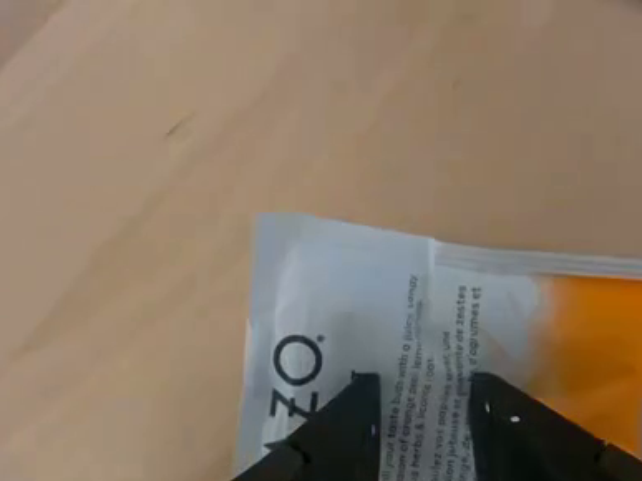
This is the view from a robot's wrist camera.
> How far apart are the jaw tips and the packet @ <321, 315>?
From the end effector fingertips to the packet @ <321, 315> it is 2.5 cm.
